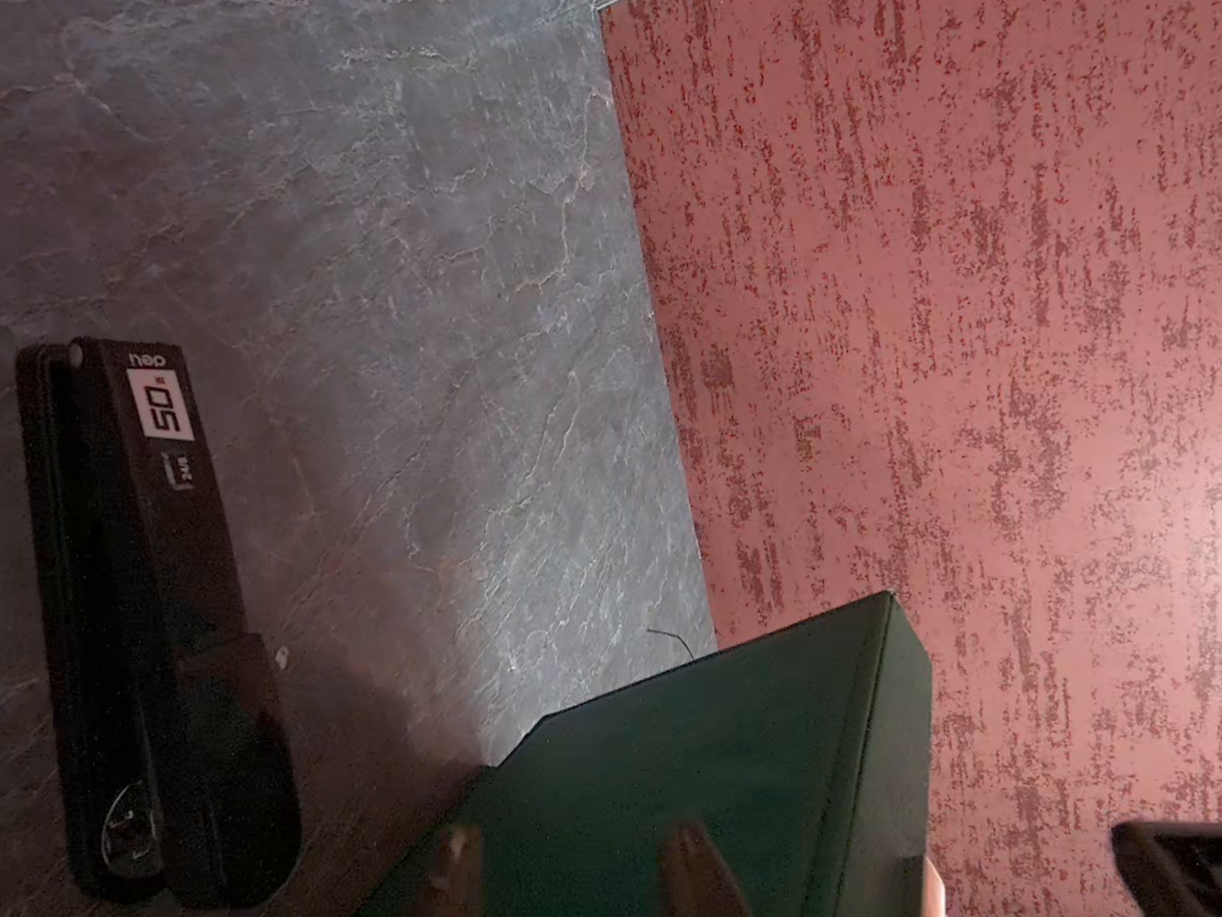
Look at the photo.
### narrower than 2.9 cm, the black stapler?
1: Yes
2: No
2

### I want to know how far the black stapler is from the camera.
1: 17 cm
2: 149 cm
3: 35 cm
4: 72 cm
1

